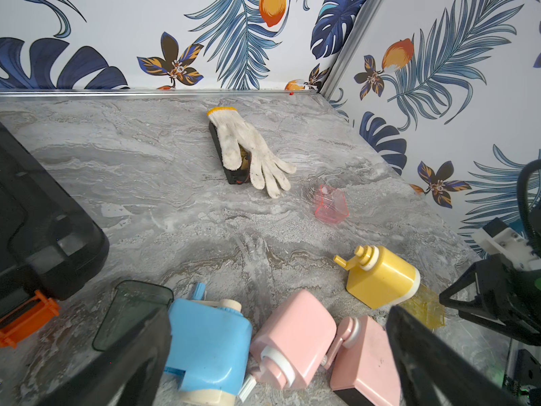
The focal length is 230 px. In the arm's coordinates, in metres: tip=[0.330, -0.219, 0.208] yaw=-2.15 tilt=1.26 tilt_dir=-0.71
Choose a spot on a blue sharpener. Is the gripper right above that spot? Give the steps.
Blue sharpener: pixel (206, 344)
Spot straight below the gripper: (218, 371)
Offset right in the image ≈ -0.015 m
Offset up in the image ≈ 0.017 m
Image right, in the arm's axes = (cos(yaw), sin(yaw)) = (cos(-2.15), sin(-2.15)) = (-0.547, -0.837)
Image up, in the arm's axes = (-sin(yaw), cos(yaw)) = (0.837, -0.547)
Move = offset right * image right + offset up * image up = -0.015 * (-0.547, -0.837) + 0.017 * (0.837, -0.547) = (0.022, 0.003) m
New position = tip + move = (0.330, -0.219) + (0.022, 0.003) = (0.352, -0.216) m
Length of the move = sqrt(0.022^2 + 0.003^2) = 0.022 m
Lined up (within 0.02 m)? 0.022 >= 0.02, so no
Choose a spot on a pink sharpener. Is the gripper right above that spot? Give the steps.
Pink sharpener: pixel (293, 341)
Spot straight below the gripper: (218, 371)
Offset right in the image ≈ 0.060 m
Offset up in the image ≈ 0.021 m
Image right, in the arm's axes = (cos(yaw), sin(yaw)) = (cos(-2.15), sin(-2.15)) = (-0.547, -0.837)
Image up, in the arm's axes = (-sin(yaw), cos(yaw)) = (0.837, -0.547)
Move = offset right * image right + offset up * image up = 0.060 * (-0.547, -0.837) + 0.021 * (0.837, -0.547) = (-0.015, -0.062) m
New position = tip + move = (0.330, -0.219) + (-0.015, -0.062) = (0.315, -0.281) m
Length of the move = sqrt((-0.015)^2 + (-0.062)^2) = 0.064 m
Lined up (within 0.02 m)? 0.064 >= 0.02, so no
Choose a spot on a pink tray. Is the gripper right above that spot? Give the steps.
Pink tray: pixel (331, 205)
Spot straight below the gripper: (218, 371)
Offset right in the image ≈ 0.181 m
Offset up in the image ≈ 0.263 m
Image right, in the arm's axes = (cos(yaw), sin(yaw)) = (cos(-2.15), sin(-2.15)) = (-0.547, -0.837)
Image up, in the arm's axes = (-sin(yaw), cos(yaw)) = (0.837, -0.547)
Move = offset right * image right + offset up * image up = 0.181 * (-0.547, -0.837) + 0.263 * (0.837, -0.547) = (0.121, -0.295) m
New position = tip + move = (0.330, -0.219) + (0.121, -0.295) = (0.451, -0.514) m
Length of the move = sqrt(0.121^2 + (-0.295)^2) = 0.319 m
Lined up (within 0.02 m)? 0.319 >= 0.02, so no
